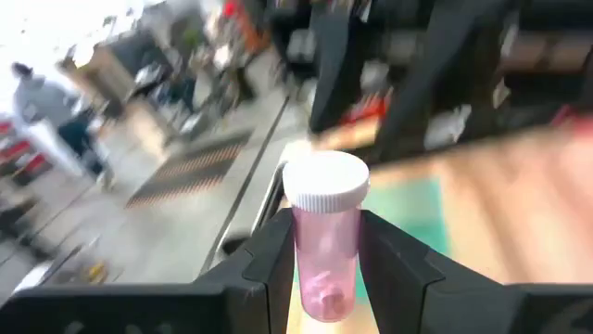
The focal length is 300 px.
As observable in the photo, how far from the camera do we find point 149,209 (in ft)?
9.65

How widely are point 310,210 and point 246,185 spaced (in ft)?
8.00

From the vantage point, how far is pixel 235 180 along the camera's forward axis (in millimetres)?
2637

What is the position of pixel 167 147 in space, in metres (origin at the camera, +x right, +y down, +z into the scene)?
(-1.921, -0.316, 4.357)

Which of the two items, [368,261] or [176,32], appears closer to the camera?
[368,261]

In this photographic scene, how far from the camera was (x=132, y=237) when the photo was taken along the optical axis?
2609mm

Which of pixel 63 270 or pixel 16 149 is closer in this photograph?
pixel 63 270

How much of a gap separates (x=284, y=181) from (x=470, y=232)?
13.17 inches

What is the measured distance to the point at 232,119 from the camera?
4109 mm

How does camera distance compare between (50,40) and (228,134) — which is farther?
(50,40)

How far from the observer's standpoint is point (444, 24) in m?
0.14

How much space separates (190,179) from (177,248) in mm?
1041

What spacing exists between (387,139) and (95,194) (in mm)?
4835

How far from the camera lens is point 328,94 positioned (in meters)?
0.16

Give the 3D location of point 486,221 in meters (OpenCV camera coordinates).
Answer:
(0.220, 0.060, 0.349)

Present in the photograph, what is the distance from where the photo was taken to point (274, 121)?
338.0cm

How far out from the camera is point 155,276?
2013 mm

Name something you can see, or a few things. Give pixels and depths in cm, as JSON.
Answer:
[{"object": "pink translucent medicine bottle", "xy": [323, 250], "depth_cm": 9.5}]
